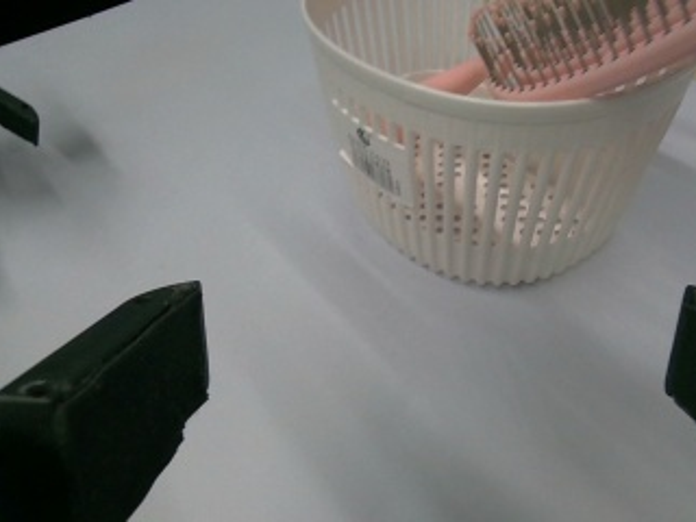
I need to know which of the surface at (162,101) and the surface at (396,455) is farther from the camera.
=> the surface at (162,101)
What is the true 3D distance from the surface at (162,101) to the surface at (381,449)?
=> 0.299 metres
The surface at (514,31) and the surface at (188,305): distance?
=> 0.147 metres
